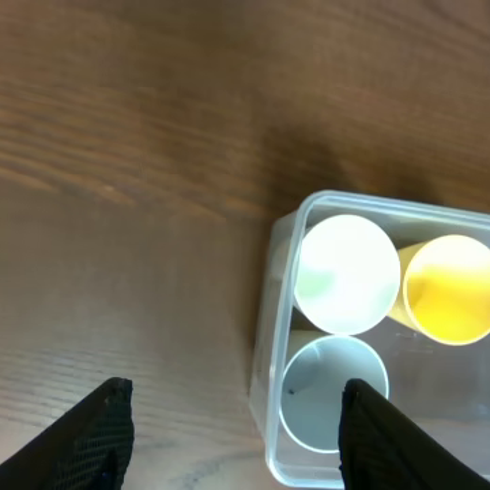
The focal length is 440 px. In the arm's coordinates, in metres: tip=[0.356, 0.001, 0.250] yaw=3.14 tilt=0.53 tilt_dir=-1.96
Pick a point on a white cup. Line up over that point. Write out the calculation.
White cup: pixel (349, 278)
Where the gripper would land: (157, 297)
Error right in the picture ≈ 0.123 m
Error up in the picture ≈ 0.018 m
Picture right, in the arm's axes = (cos(yaw), sin(yaw)) = (cos(3.14), sin(3.14)) = (-1.000, 0.002)
Picture up, in the arm's axes = (-sin(yaw), cos(yaw)) = (-0.002, -1.000)
Move = error right · picture right + error up · picture up = 0.123 · (-1.000, 0.002) + 0.018 · (-0.002, -1.000) = (-0.123, -0.018) m
New position = tip + move = (0.356, 0.001) + (-0.123, -0.018) = (0.233, -0.017) m
Distance to move = √((-0.123)² + (-0.018)²) = 0.124 m
Lined up to begin with (within 0.02 m)? 0.124 ≥ 0.02, so no
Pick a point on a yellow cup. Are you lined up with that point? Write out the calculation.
Yellow cup: pixel (451, 301)
Where the gripper would land: (157, 297)
Error right in the picture ≈ 0.217 m
Error up in the picture ≈ -0.001 m
Picture right, in the arm's axes = (cos(yaw), sin(yaw)) = (cos(3.14), sin(3.14)) = (-1.000, 0.002)
Picture up, in the arm's axes = (-sin(yaw), cos(yaw)) = (-0.002, -1.000)
Move = error right · picture right + error up · picture up = 0.217 · (-1.000, 0.002) + (-0.001) · (-0.002, -1.000) = (-0.217, 0.001) m
New position = tip + move = (0.356, 0.001) + (-0.217, 0.001) = (0.139, 0.002) m
Distance to move = √((-0.217)² + 0.001²) = 0.217 m
Lined up (within 0.02 m)? 0.217 ≥ 0.02, so no
